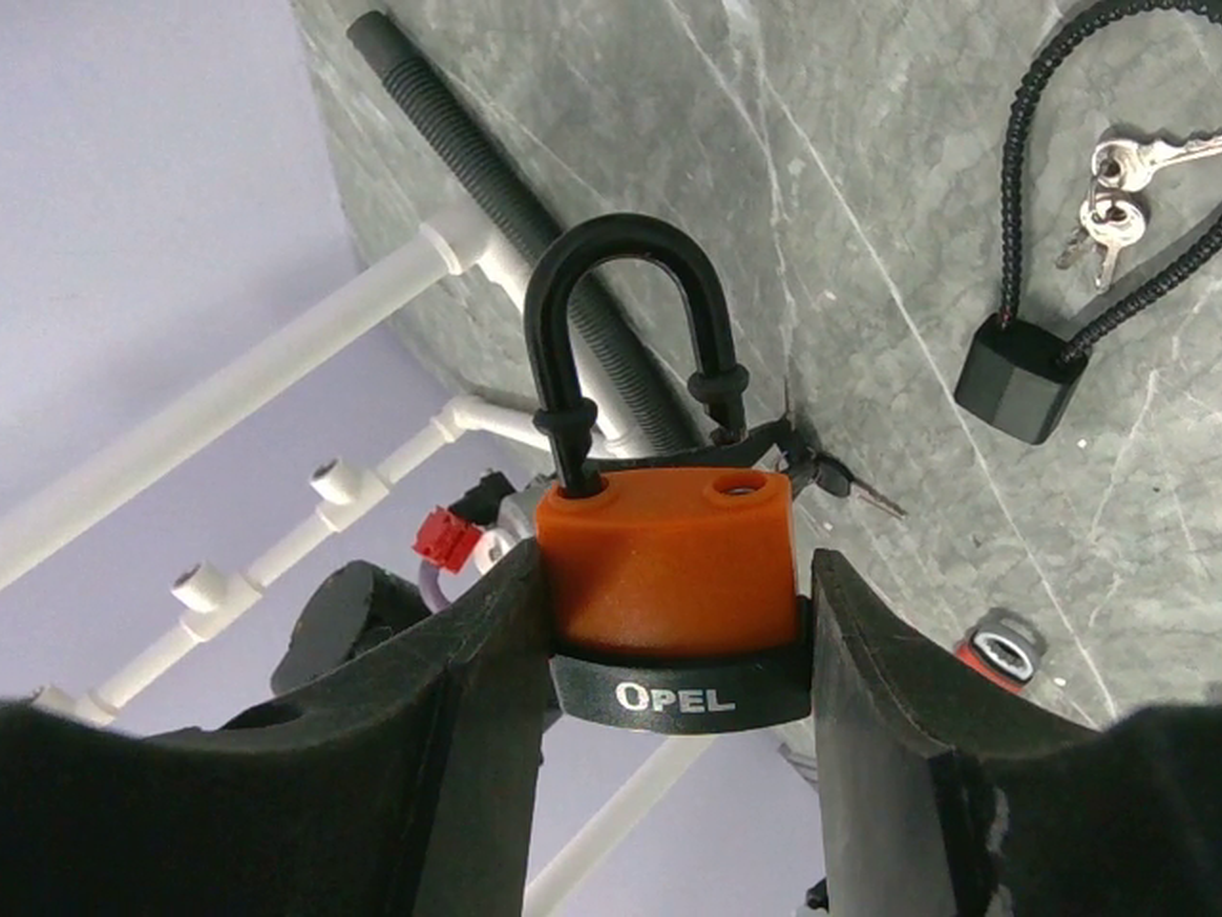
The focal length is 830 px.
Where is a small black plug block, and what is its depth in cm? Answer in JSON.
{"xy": [1016, 386], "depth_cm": 25.6}
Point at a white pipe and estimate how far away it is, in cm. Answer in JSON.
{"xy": [606, 830], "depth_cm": 57.4}
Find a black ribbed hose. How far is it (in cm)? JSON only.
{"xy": [432, 106], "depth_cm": 42.3}
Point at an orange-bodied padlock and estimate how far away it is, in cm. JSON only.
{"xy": [667, 533], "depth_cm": 12.7}
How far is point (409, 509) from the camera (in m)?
0.913
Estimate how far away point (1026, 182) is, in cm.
22.8
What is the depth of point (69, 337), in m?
0.617
